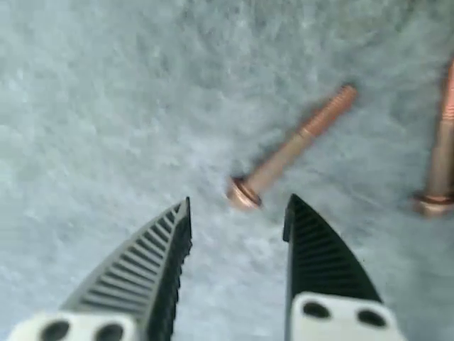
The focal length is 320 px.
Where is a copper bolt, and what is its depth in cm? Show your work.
Pixel: (291, 145)
Opposite edges: (231, 202), (353, 103)
Size in pixels = sqrt((353 - 231)^2 + (202 - 103)^2) = 157 px
Physical size ≈ 7.2 cm
Depth = focal length * physical size / size in pixels = 320 * 7.2 / 157 = 14.7 cm
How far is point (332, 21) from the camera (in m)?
0.130
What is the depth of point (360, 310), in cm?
7.6
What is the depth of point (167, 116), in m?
0.141
